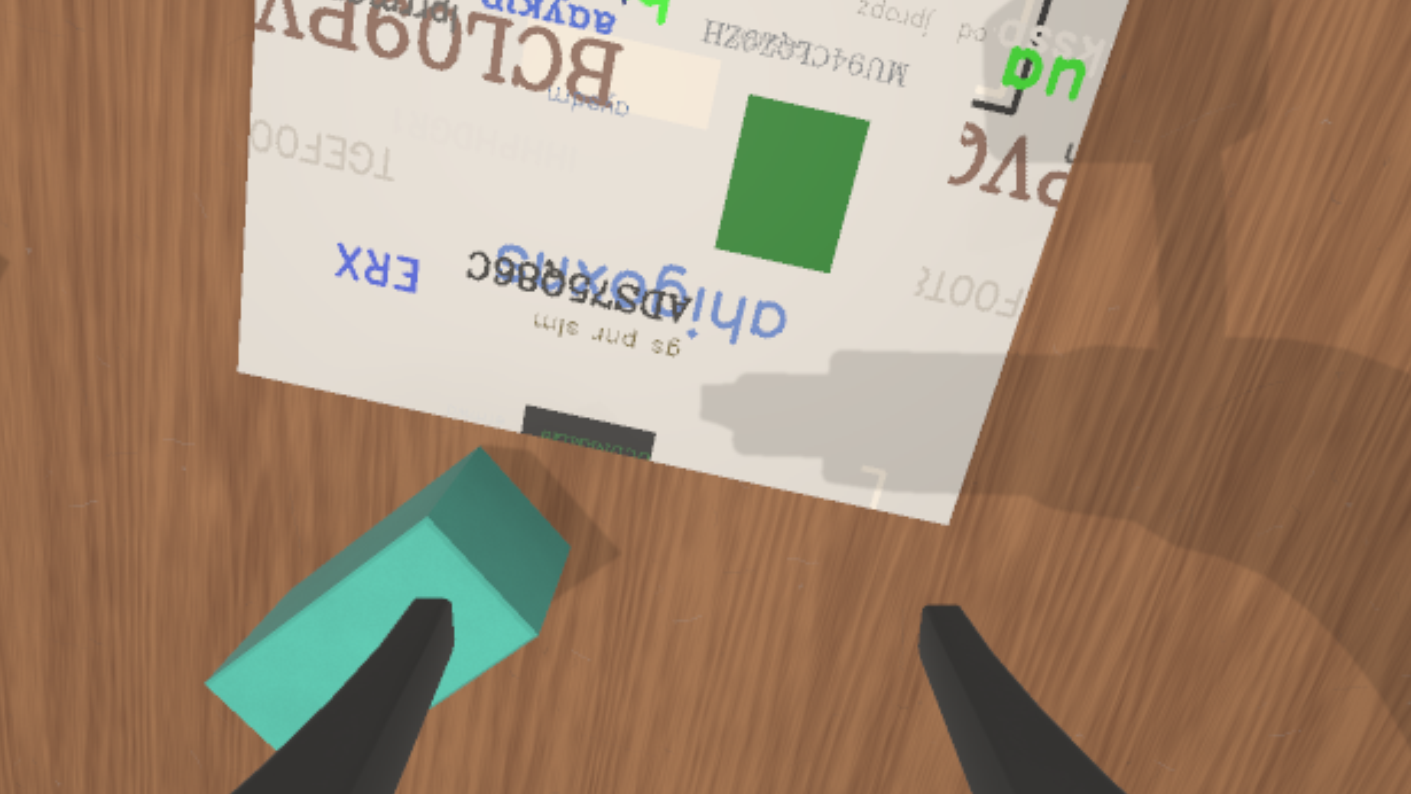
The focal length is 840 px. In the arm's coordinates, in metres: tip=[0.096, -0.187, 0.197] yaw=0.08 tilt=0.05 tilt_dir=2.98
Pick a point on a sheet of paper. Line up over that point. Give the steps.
Sheet of paper: pixel (687, 88)
Spot straight below the gripper: (706, 392)
Offset right in the picture ≈ -0.006 m
Offset up in the picture ≈ 0.082 m
Picture right, in the arm's axes = (cos(yaw), sin(yaw)) = (cos(0.08), sin(0.08)) = (0.997, 0.080)
Picture up, in the arm's axes = (-sin(yaw), cos(yaw)) = (-0.080, 0.997)
Move = offset right · picture right + offset up · picture up = -0.006 · (0.997, 0.080) + 0.082 · (-0.080, 0.997) = (-0.013, 0.081) m
Goal = tip + move = (0.096, -0.187) + (-0.013, 0.081) = (0.083, -0.106) m
Length of the move = √((-0.013)² + 0.081²) = 0.082 m
Lined up to begin with (within 0.02 m)? 0.082 ≥ 0.02, so no
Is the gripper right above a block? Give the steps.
Block: pixel (434, 556)
Spot straight below the gripper: (706, 392)
Offset right in the picture ≈ -0.064 m
Offset up in the picture ≈ -0.028 m
Picture right, in the arm's axes = (cos(yaw), sin(yaw)) = (cos(0.08), sin(0.08)) = (0.997, 0.080)
Picture up, in the arm's axes = (-sin(yaw), cos(yaw)) = (-0.080, 0.997)
Move = offset right · picture right + offset up · picture up = -0.064 · (0.997, 0.080) + (-0.028) · (-0.080, 0.997) = (-0.062, -0.033) m
Goal = tip + move = (0.096, -0.187) + (-0.062, -0.033) = (0.034, -0.220) m
Length of the move = √((-0.062)² + (-0.033)²) = 0.070 m
Lined up (within 0.02 m)? 0.070 ≥ 0.02, so no
